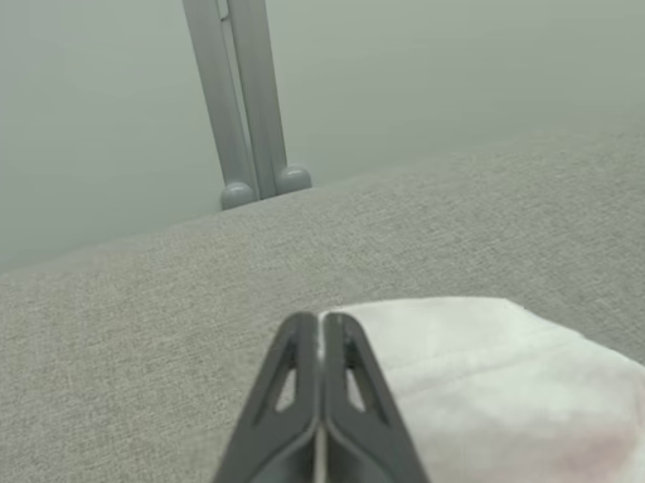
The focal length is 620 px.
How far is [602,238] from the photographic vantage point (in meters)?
0.304

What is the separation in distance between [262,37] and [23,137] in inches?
10.11

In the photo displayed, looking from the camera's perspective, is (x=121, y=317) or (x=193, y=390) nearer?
(x=193, y=390)

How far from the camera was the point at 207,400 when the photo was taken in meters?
0.238

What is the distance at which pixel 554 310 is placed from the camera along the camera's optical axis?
0.263 m

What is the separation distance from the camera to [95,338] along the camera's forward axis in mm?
281

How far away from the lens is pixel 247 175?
71.0cm

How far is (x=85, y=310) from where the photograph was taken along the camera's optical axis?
30.4cm

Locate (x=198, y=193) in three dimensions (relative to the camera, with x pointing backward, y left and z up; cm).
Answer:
(-69.4, 13.9, 5.4)

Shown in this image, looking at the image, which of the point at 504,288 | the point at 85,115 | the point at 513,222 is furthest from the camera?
the point at 85,115

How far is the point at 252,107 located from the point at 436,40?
0.729 ft

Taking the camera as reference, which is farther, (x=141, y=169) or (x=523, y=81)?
(x=523, y=81)

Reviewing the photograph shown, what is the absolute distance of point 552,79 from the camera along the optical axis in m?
0.802

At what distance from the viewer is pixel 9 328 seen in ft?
0.976

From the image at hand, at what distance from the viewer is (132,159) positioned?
0.647 metres

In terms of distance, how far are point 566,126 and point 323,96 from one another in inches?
12.30

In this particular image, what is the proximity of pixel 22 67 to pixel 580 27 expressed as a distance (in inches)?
24.92

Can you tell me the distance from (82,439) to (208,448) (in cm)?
5.2

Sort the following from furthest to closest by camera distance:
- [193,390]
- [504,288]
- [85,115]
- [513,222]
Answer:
[85,115] → [513,222] → [504,288] → [193,390]

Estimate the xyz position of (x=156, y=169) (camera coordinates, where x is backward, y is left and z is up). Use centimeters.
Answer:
(-66.2, 17.6, 7.7)

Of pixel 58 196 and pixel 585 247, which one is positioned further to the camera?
pixel 58 196

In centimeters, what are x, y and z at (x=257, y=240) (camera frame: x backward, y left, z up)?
(-34.1, 3.6, 0.0)

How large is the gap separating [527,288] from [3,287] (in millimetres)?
277
